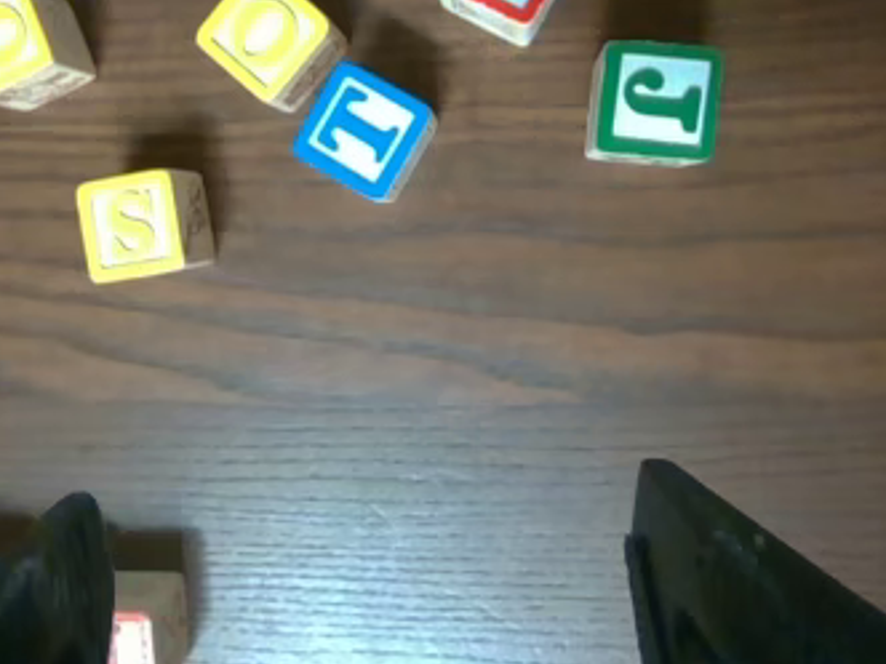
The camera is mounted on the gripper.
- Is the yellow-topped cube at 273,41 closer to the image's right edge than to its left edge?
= no
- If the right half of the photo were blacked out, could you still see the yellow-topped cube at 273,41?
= yes
